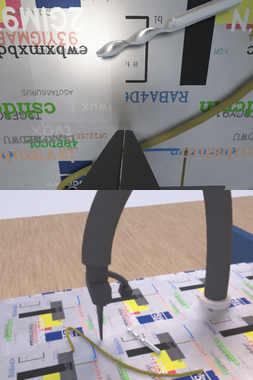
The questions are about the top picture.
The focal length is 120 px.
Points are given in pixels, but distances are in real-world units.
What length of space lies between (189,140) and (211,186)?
0.07m

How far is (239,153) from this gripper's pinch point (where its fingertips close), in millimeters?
131

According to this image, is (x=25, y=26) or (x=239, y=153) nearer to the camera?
(x=25, y=26)

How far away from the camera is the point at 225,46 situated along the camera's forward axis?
108mm

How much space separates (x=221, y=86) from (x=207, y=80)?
1.6cm

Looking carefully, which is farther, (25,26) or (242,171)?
(242,171)

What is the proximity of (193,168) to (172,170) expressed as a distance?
2.4 centimetres

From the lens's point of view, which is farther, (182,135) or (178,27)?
(182,135)

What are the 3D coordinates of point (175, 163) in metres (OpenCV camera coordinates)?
(0.055, 0.076, 0.134)

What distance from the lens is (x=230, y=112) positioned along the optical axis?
122 mm

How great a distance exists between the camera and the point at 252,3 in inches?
3.98

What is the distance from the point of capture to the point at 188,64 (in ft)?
0.36

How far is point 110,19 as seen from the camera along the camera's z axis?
0.333 ft

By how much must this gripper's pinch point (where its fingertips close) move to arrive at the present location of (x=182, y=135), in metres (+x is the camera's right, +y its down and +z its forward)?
(0.061, 0.006, 0.007)

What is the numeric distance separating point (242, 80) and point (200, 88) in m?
0.04

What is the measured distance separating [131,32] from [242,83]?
4.60 inches

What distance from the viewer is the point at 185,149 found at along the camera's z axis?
0.427 feet

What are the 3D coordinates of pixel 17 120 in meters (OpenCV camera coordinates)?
(-0.109, 0.026, 0.119)

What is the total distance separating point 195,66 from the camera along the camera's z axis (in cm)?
11.1

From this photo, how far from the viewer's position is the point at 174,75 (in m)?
0.11

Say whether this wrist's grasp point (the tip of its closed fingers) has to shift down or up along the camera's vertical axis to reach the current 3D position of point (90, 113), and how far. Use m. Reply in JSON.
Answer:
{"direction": "up", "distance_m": 0.018}

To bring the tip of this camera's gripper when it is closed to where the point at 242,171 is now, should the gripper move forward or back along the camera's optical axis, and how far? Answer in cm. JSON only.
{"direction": "forward", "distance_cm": 1.8}

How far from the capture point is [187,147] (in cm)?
13.0

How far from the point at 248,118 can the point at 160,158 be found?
101 millimetres

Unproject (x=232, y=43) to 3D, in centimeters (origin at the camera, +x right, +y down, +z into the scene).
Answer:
(9.5, -4.6, 10.8)
